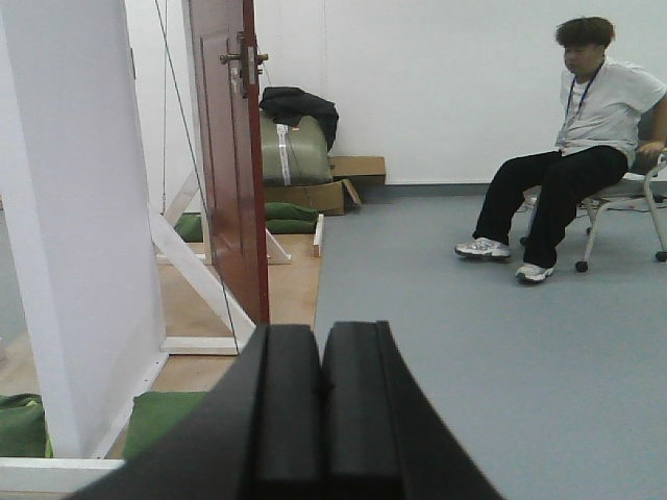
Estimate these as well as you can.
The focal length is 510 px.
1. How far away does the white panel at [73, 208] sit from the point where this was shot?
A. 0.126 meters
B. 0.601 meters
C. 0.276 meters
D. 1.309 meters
D.
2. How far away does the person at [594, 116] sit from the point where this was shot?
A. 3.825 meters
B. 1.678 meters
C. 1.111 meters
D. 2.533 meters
D.
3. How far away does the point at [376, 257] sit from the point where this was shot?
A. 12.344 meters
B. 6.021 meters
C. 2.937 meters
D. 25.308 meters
C.
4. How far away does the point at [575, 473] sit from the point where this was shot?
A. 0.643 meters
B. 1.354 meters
B.
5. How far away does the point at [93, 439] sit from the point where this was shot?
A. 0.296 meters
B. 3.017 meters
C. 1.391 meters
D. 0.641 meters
C.
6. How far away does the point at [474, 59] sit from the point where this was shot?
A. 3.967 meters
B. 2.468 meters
A.
